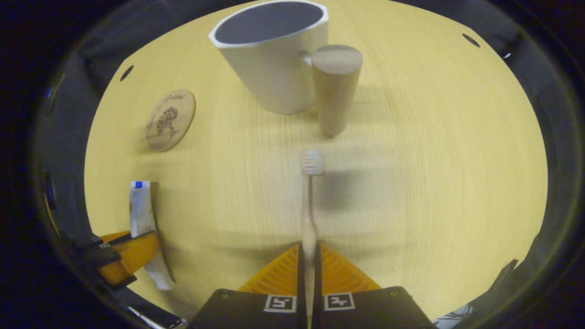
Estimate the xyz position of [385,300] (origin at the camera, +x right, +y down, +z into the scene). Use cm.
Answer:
(4.1, 6.8, 5.4)

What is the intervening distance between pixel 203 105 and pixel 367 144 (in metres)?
0.172

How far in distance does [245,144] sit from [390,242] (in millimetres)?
161

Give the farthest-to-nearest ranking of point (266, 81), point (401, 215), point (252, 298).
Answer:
point (401, 215) > point (266, 81) > point (252, 298)

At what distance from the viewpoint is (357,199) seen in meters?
0.142

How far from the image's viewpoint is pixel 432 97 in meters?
0.149

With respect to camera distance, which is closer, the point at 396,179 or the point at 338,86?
the point at 338,86

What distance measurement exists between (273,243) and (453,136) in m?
0.214

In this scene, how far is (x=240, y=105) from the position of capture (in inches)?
6.77

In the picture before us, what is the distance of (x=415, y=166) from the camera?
139mm

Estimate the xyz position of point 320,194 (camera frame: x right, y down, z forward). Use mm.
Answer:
(22, 27, 147)

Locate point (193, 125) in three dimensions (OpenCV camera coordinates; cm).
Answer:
(-10.5, -4.9, 17.6)

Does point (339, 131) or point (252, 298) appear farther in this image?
point (339, 131)

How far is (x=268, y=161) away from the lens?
158 millimetres

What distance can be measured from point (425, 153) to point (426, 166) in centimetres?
1.4

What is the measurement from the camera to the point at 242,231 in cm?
15.0

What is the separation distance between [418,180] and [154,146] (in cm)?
28.1

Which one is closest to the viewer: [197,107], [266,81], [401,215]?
[266,81]

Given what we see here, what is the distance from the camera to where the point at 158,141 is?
17.6 cm

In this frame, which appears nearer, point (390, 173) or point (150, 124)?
point (390, 173)

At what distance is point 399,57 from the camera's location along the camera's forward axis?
0.163 metres

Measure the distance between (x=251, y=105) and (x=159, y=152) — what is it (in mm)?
123

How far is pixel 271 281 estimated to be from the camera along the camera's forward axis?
0.086m
